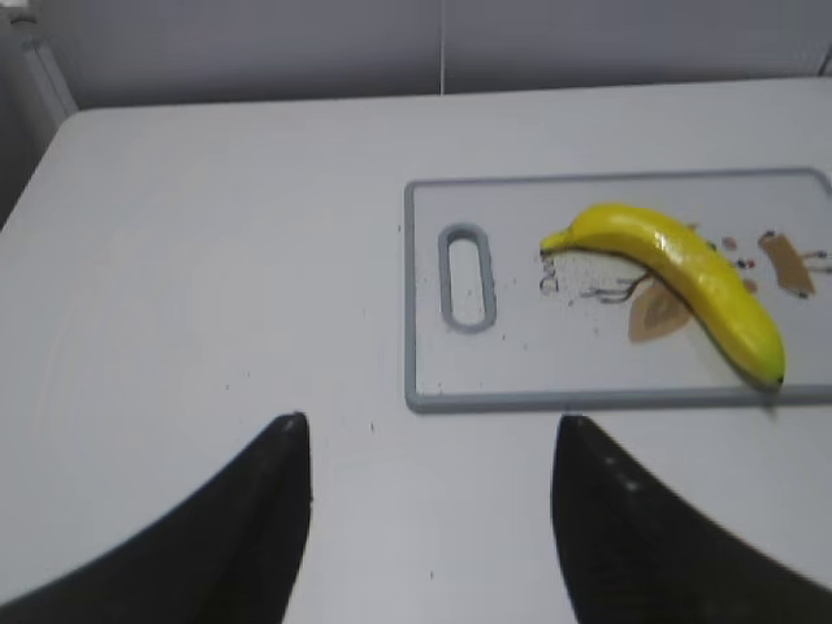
> Is the board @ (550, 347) less than 16 centimeters from where the fingers end?
[A] No
[B] Yes
A
